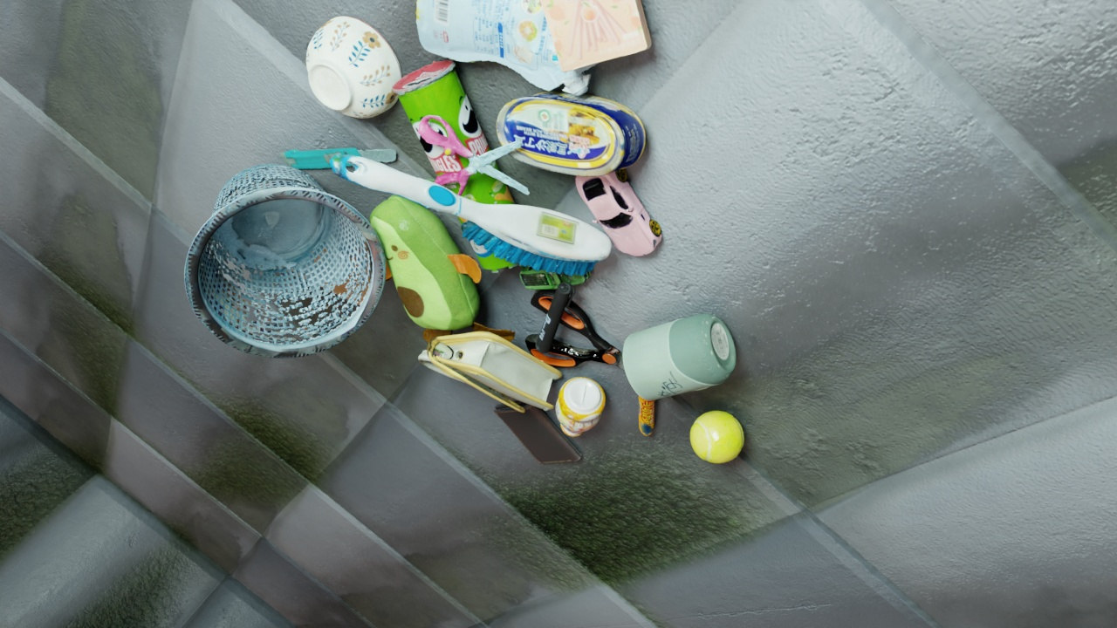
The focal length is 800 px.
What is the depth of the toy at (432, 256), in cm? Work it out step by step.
Edge pixels: (396, 195), (454, 332)
Actual size: about 19.0 cm
Size in the image = sqrt((454 - 396)^2 + (332 - 195)^2) = 149 px
Depth = focal length * actual size / size in the image = 800 * 19.0 / 149 = 102.0 cm
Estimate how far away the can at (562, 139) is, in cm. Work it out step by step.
Edge pixels: (496, 128), (646, 141)
Actual size: about 15.0 cm
Size in the image = sqrt((646 - 496)^2 + (141 - 128)^2) = 151 px
Depth = focal length * actual size / size in the image = 800 * 15.0 / 151 = 79.5 cm
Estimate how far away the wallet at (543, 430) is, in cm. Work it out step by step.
Edge pixels: (495, 407), (580, 460)
Actual size: about 15.1 cm
Size in the image = sqrt((580 - 495)^2 + (460 - 407)^2) = 100 px
Depth = focal length * actual size / size in the image = 800 * 15.1 / 100 = 120.8 cm
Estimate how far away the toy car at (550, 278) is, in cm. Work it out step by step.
Edge pixels: (519, 273), (588, 278)
Actual size: about 8.4 cm
Size in the image = sqrt((588 - 519)^2 + (278 - 273)^2) = 69 px
Depth = focal length * actual size / size in the image = 800 * 8.4 / 69 = 97.4 cm
